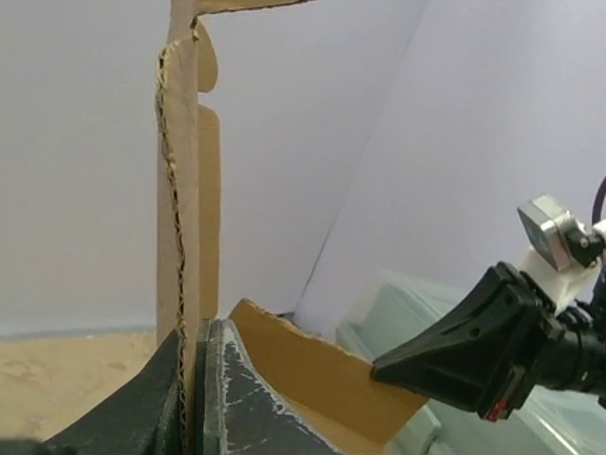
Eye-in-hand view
Range to the spot at pixel (344, 282)? Use centimetres.
111.3 cm
Please report the distance between the lens and the spot at pixel (321, 261). Use centimetres.
114.9 cm
Roughly how far is the spot at pixel (344, 282) from the spot at pixel (335, 313) in the actual scene? Use centimetres.
6.0 cm
Report the depth value at the spot at pixel (335, 313). Use centimetres.
112.2 cm
What's the as-the-crow-flies distance from the spot at pixel (321, 261) to the spot at pixel (306, 287)? Use centimetres.
6.1 cm
quick check: the spot at pixel (306, 287) or the spot at pixel (159, 393) closer to cam?
The spot at pixel (159, 393)
Depth comparison between the spot at pixel (365, 274) and the spot at pixel (138, 70): which is farther?
The spot at pixel (365, 274)
